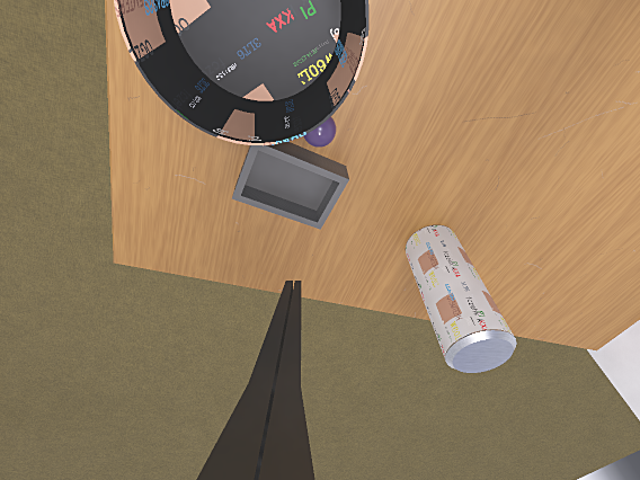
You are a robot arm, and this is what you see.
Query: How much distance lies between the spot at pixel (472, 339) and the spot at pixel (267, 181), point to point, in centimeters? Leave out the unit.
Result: 20.3
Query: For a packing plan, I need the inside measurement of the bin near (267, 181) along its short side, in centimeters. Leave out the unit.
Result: 4.3
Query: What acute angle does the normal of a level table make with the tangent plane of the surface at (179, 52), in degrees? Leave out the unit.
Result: 9
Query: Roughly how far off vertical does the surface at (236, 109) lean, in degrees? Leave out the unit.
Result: 8
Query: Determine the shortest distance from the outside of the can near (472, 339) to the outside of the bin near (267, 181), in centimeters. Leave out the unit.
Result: 9.5
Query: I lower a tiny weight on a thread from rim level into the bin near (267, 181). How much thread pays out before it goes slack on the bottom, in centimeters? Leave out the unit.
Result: 1.9
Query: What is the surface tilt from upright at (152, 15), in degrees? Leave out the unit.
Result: 7
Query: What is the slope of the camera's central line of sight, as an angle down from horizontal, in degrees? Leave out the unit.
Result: 51
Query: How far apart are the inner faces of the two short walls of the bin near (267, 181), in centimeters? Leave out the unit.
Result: 6.9
